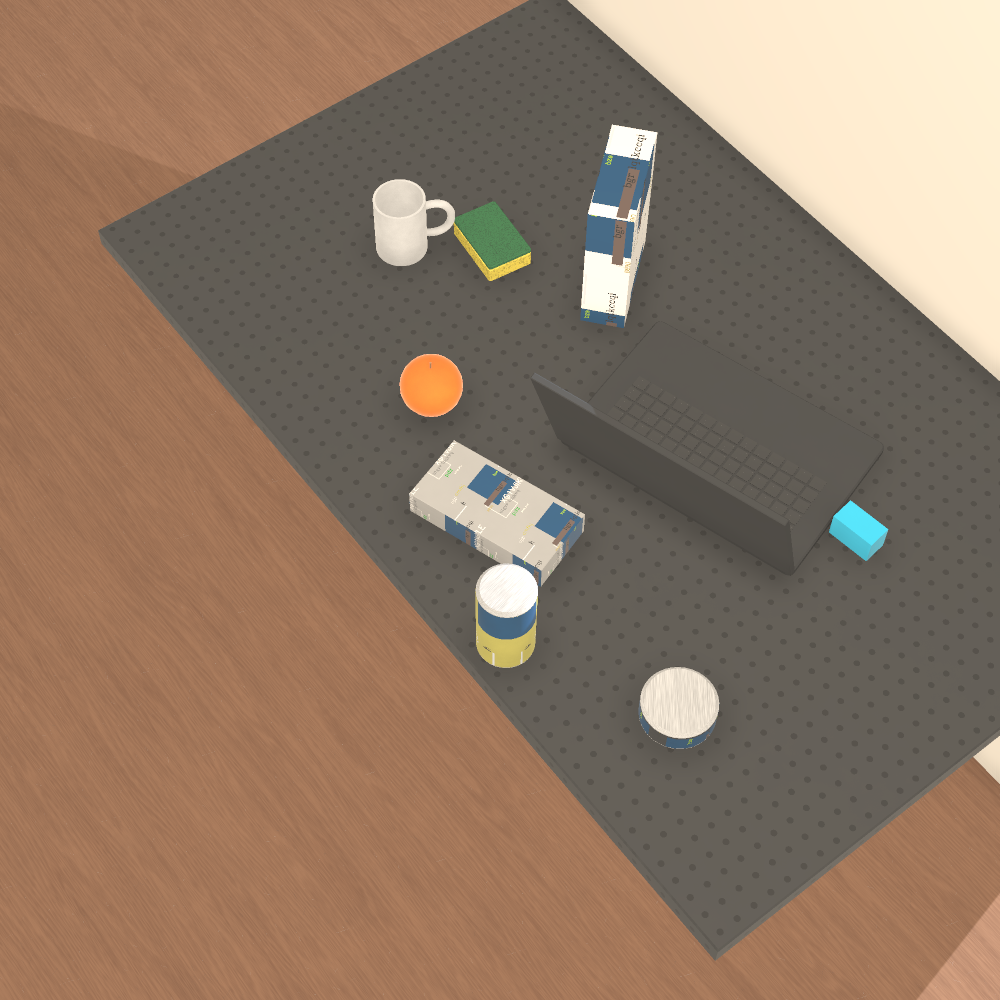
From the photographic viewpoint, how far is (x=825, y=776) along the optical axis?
197.8 cm

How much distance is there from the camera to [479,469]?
2143 mm

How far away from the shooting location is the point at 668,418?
7.265ft

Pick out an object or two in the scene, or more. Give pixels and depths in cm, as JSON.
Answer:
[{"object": "mug", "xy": [405, 221], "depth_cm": 228.6}, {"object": "can", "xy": [678, 707], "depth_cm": 198.2}]

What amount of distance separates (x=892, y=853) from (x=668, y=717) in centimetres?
90.7

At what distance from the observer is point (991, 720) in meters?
2.015

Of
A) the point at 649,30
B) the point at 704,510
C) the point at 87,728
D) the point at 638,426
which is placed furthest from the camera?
the point at 87,728

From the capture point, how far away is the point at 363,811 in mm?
2765

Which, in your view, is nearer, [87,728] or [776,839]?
[776,839]

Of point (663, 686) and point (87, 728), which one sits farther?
point (87, 728)

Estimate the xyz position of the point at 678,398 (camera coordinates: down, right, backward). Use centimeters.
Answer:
(-12.2, 21.5, -223.2)

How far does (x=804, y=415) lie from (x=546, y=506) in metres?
0.346

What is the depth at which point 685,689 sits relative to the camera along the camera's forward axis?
78.48 inches

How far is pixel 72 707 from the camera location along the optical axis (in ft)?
9.367

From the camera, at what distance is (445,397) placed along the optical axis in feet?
7.160

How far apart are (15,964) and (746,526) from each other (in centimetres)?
130.2

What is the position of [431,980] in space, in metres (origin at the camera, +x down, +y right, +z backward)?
(0.682, -0.097, -2.627)

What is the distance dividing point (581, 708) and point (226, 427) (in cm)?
130.0
